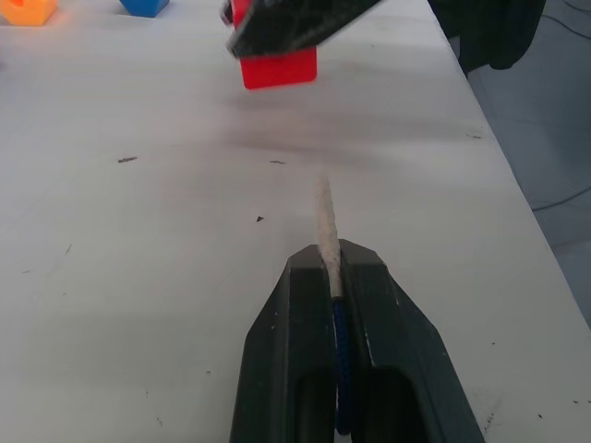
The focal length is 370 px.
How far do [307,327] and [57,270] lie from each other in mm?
95

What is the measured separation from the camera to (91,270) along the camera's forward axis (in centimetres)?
11.5

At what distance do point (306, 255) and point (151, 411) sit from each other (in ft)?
0.182

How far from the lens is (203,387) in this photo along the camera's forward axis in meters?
0.094

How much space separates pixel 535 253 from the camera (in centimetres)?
13.0

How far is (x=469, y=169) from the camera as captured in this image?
158 millimetres

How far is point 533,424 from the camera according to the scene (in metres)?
0.094

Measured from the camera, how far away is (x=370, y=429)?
60mm

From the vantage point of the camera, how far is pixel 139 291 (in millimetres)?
111

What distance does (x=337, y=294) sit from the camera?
0.255 feet

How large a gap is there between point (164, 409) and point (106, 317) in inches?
1.31

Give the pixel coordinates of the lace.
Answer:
[325,230]

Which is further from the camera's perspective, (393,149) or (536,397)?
(393,149)

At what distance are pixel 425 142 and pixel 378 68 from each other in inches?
2.67

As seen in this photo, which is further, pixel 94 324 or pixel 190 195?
pixel 190 195

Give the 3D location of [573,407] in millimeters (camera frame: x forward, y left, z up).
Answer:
(97, -76, -51)

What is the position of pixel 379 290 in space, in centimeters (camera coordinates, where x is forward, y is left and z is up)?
(7.1, -1.6, -1.4)
